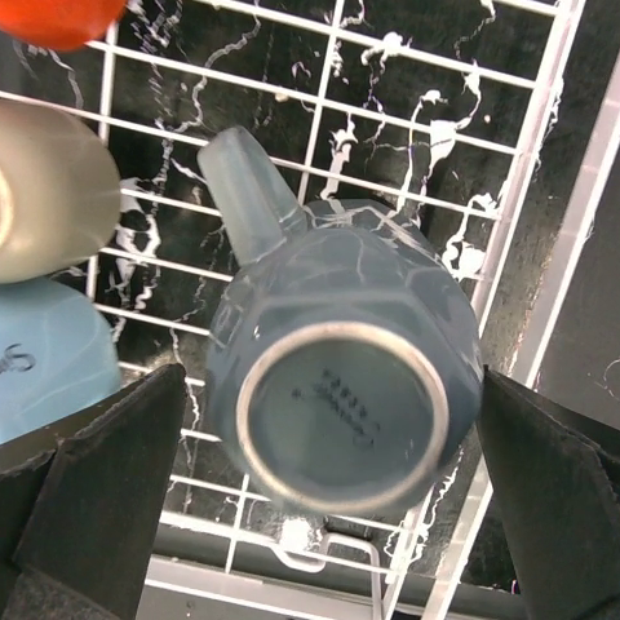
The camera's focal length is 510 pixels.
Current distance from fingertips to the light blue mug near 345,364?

39 millimeters

